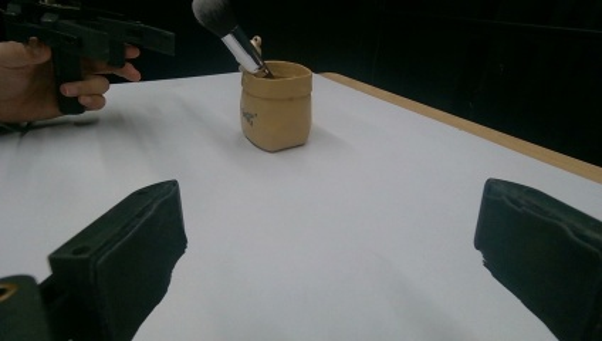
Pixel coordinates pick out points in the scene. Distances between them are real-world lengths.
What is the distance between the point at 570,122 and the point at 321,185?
6.344 ft

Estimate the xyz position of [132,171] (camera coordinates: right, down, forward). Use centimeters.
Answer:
(-15.3, 0.1, 28.0)

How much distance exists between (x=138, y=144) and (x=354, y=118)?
266 millimetres

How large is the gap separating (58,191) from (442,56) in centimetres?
153.1

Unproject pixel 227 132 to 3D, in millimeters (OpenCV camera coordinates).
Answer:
(-85, -44, 362)

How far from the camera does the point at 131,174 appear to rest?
0.276 meters

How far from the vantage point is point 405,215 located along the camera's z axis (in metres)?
0.246

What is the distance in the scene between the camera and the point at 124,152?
30.9cm

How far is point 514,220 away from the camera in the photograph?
69mm

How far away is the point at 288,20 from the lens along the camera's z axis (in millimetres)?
1240

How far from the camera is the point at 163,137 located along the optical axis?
1.126ft

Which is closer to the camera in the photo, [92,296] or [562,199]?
[92,296]

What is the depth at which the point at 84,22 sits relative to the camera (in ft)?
0.996

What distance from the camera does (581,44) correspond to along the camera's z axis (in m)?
0.828

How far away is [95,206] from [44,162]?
10.4 centimetres

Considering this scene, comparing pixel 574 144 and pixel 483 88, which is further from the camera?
pixel 574 144

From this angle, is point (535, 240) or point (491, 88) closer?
point (535, 240)
